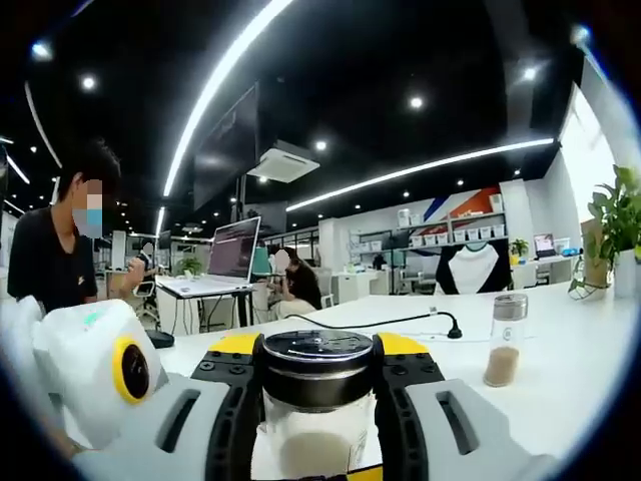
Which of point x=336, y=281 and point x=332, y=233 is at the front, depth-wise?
point x=336, y=281

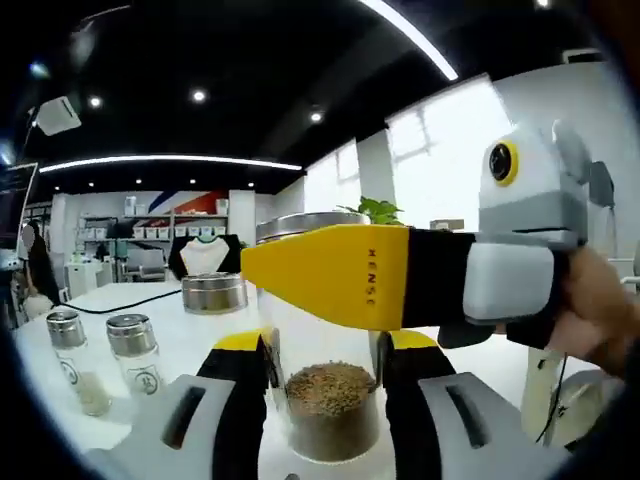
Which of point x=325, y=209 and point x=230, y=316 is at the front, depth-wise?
point x=230, y=316

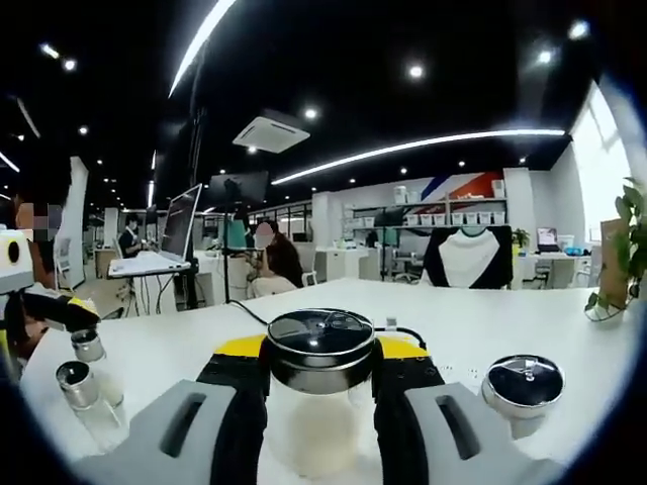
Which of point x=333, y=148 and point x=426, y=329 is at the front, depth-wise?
point x=426, y=329

